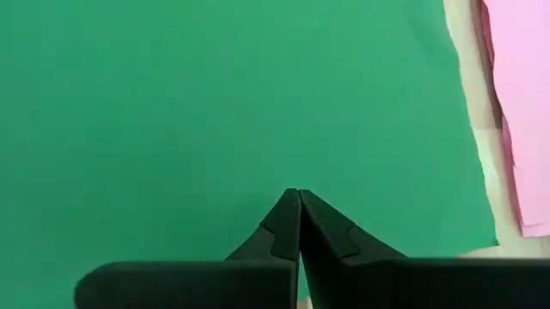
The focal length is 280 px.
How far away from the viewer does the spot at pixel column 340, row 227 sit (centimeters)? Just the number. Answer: 7.3
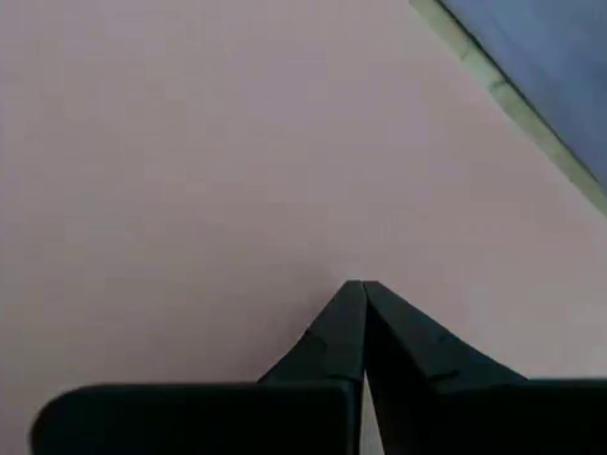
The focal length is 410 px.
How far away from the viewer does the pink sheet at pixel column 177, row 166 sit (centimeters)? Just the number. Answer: 10.5
